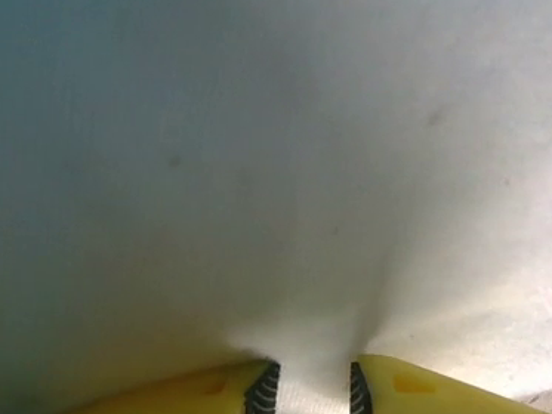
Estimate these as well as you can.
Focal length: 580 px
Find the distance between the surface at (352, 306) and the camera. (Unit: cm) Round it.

9 centimetres.

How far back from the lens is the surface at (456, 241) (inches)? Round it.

4 inches.

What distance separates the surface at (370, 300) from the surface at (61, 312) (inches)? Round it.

2 inches.

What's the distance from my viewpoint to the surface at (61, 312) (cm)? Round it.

7 centimetres.

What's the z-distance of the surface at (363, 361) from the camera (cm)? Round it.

9 centimetres.

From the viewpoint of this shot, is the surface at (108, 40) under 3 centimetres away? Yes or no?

No.

